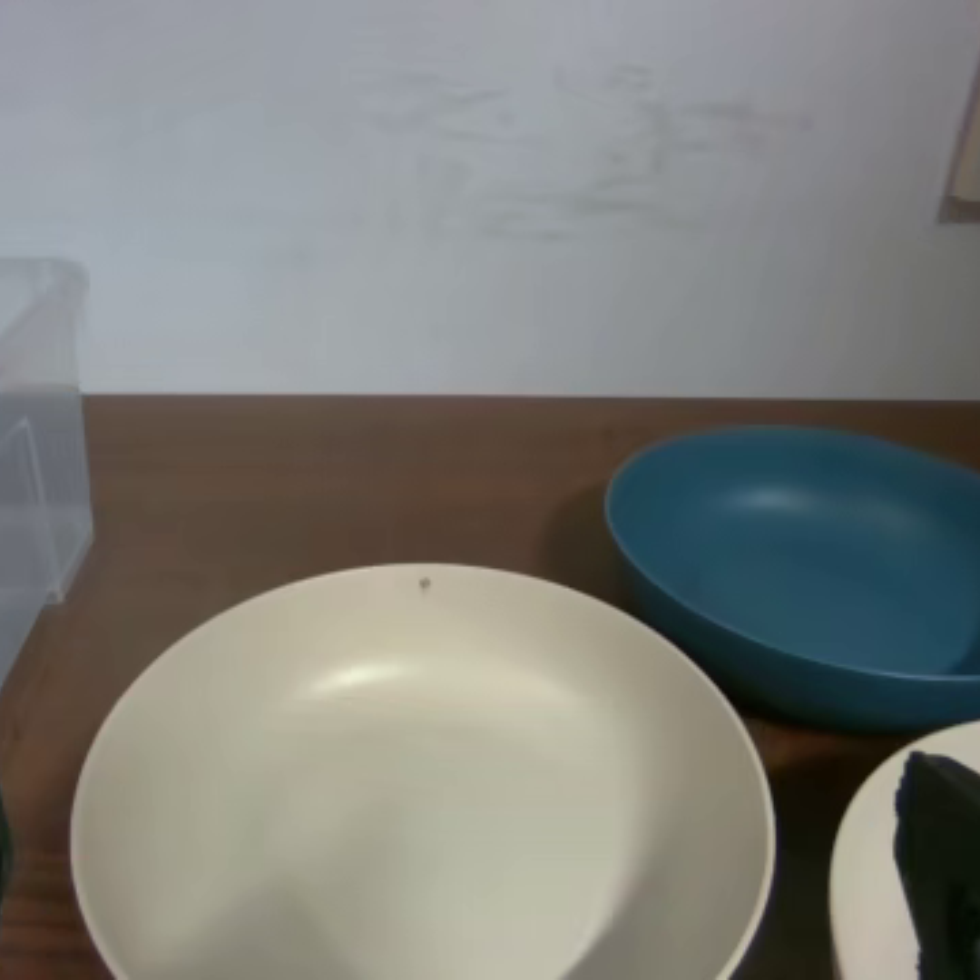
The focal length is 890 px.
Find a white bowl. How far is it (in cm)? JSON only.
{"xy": [423, 777], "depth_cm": 32.2}
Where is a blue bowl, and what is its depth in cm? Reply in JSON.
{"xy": [883, 597], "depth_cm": 42.1}
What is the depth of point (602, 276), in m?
0.580
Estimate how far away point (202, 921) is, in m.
0.270
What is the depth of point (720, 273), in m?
0.577
